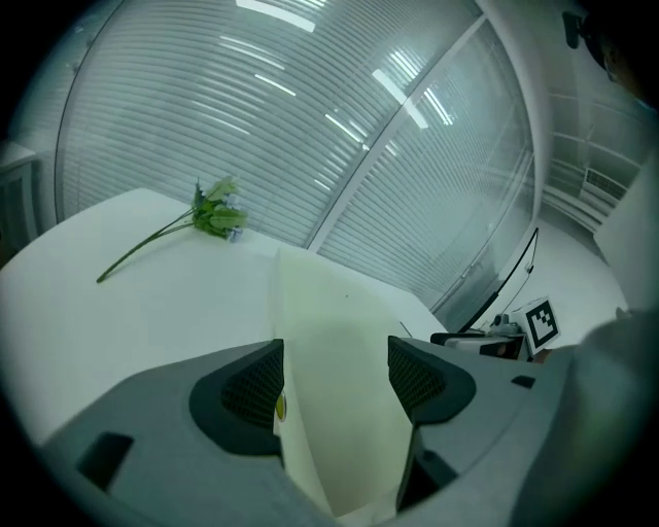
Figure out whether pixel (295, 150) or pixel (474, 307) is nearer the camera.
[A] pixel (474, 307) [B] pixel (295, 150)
B
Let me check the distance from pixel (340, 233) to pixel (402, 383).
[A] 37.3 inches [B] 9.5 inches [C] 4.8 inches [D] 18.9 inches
D
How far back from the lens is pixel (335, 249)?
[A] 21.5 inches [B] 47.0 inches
A
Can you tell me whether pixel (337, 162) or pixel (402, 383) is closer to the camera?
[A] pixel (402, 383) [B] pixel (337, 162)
A
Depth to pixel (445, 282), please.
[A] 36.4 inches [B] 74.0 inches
A
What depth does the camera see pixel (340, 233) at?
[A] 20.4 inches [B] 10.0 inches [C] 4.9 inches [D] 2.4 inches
A
